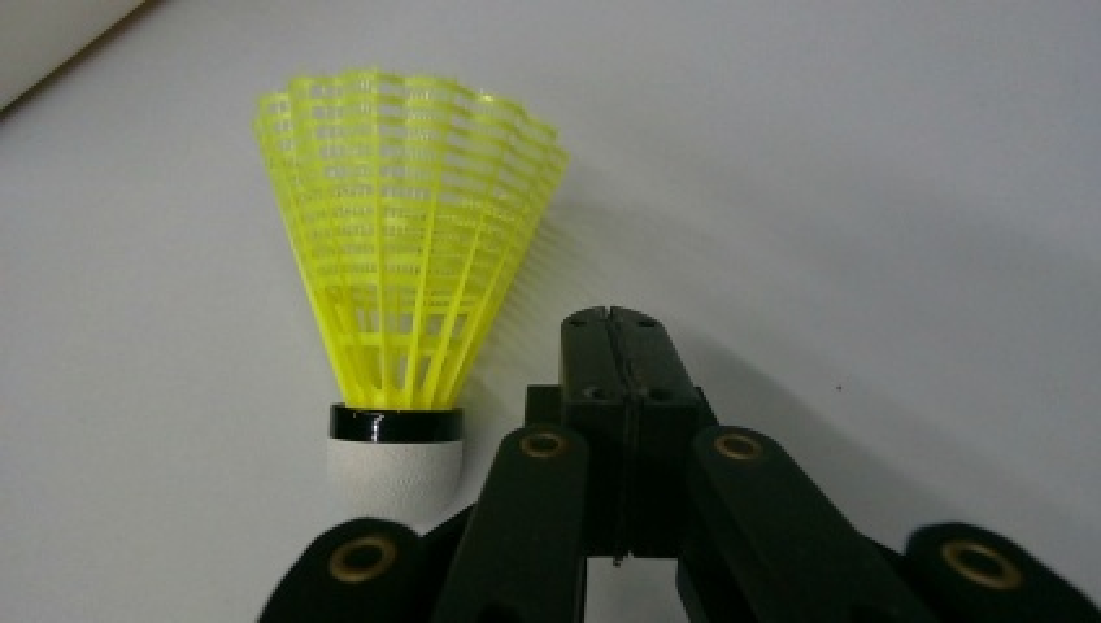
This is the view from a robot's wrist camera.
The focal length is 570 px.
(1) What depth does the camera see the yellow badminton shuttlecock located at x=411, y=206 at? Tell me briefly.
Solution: 0.107 metres.
